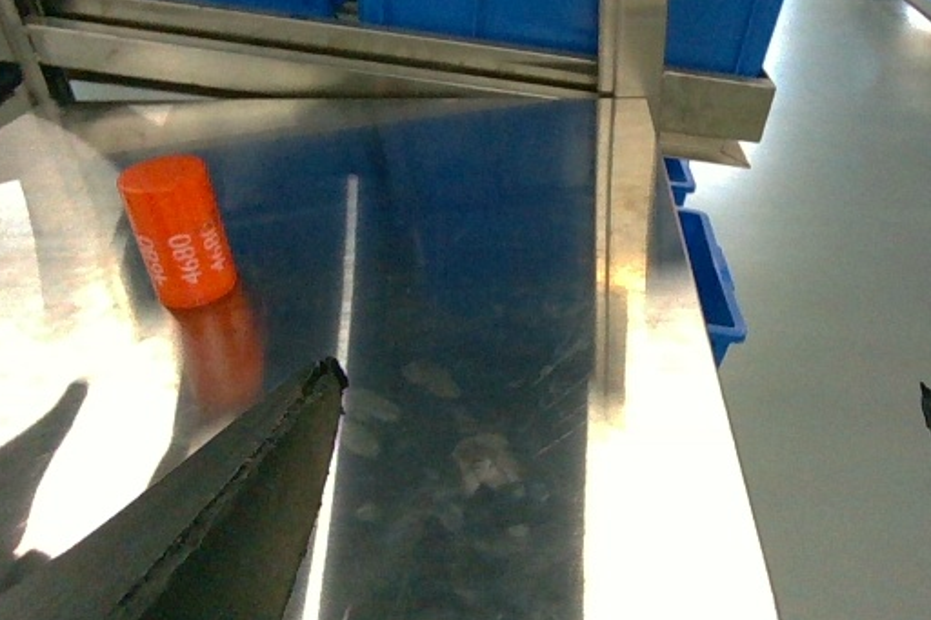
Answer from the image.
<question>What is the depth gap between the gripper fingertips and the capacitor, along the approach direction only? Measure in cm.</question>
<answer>~27.7 cm</answer>
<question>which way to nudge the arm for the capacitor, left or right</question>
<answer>left</answer>
